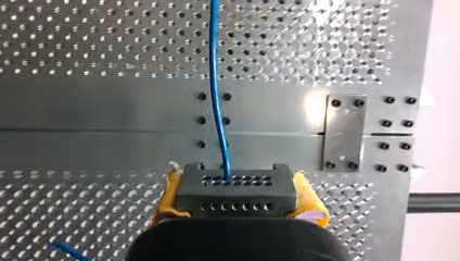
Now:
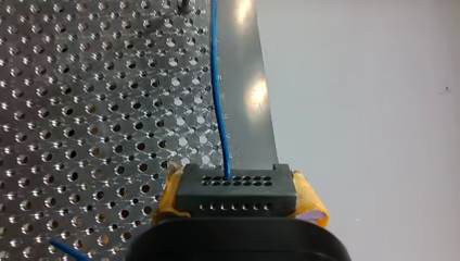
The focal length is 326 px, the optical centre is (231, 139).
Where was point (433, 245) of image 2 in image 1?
out of view
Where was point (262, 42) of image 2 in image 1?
out of view
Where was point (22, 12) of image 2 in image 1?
out of view
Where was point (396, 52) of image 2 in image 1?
out of view
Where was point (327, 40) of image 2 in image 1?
out of view
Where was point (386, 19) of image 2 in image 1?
out of view
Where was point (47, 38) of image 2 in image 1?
out of view
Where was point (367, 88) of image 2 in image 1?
out of view
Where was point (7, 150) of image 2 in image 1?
out of view
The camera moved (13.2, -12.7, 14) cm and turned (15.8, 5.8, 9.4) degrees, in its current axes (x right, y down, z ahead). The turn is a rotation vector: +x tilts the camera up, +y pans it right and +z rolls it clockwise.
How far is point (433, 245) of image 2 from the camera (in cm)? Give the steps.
In image 1: out of view, so can't triangulate
Depth by eye ≈ 35.4 cm
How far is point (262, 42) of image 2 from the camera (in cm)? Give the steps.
In image 1: out of view, so can't triangulate
Depth by eye ≈ 34.4 cm
